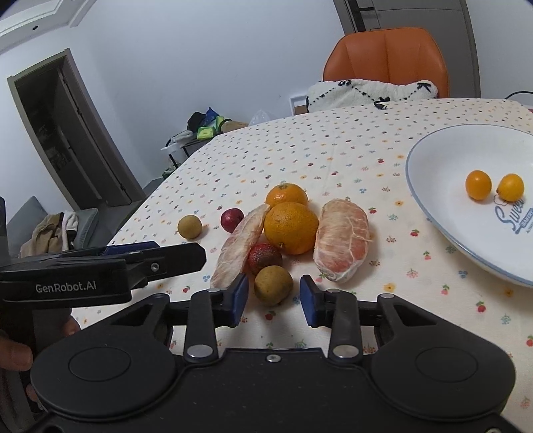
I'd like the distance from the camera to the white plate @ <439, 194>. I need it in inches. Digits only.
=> 6.8
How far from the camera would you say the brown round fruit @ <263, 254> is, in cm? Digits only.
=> 18.2
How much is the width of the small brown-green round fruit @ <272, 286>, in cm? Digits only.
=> 2.6
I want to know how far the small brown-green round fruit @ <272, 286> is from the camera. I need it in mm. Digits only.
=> 157
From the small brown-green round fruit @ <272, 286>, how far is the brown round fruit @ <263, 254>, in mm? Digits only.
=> 31
